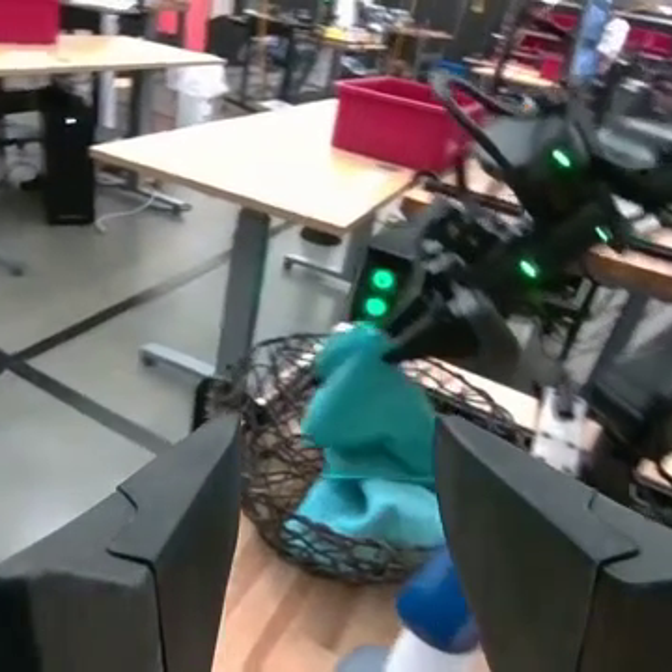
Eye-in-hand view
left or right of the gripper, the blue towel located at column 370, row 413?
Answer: right
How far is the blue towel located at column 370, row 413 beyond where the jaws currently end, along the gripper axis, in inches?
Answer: 16
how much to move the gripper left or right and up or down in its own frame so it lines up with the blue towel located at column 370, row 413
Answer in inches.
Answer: 2 right, 8 down
